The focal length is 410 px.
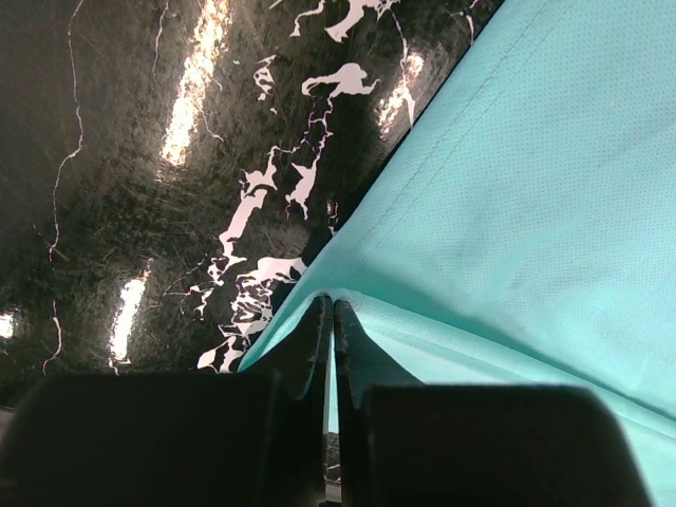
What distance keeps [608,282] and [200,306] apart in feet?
0.575

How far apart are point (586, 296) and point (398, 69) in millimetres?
126

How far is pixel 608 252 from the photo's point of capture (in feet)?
0.535

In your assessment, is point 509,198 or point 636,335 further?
point 636,335

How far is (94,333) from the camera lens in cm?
18.8

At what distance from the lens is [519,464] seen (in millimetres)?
30

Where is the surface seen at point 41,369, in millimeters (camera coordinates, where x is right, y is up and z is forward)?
(-148, -55, 202)

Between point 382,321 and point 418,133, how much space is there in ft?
0.249

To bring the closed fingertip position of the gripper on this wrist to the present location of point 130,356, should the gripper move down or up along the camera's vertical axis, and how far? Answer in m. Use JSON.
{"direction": "down", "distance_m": 0.029}

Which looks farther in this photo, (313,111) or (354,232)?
(354,232)

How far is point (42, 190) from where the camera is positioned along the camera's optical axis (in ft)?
0.480

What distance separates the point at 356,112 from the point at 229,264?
0.079 metres

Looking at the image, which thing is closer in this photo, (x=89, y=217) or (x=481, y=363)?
(x=89, y=217)

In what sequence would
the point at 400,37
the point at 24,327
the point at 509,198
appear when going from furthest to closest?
the point at 24,327 → the point at 509,198 → the point at 400,37

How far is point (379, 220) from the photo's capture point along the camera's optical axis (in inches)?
6.12

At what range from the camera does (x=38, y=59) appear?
0.400 ft

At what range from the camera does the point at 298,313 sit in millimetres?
172

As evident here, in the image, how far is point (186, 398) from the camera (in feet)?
0.110

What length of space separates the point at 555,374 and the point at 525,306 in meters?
0.048

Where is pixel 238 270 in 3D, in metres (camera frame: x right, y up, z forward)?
(-0.042, -0.006, 0.170)

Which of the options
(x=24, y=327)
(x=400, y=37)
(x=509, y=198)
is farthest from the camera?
(x=24, y=327)

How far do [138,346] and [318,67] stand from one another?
0.496 ft

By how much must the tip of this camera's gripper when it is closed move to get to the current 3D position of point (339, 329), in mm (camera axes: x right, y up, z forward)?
(2, -1, -34)

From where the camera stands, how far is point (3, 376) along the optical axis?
20.4 centimetres

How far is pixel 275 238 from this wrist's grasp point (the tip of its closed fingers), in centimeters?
3.8

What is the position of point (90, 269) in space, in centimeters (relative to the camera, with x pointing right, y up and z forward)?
(-10.2, -0.5, 16.7)

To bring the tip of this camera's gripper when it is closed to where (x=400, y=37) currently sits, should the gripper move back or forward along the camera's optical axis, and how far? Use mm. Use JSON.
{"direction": "back", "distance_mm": 28}
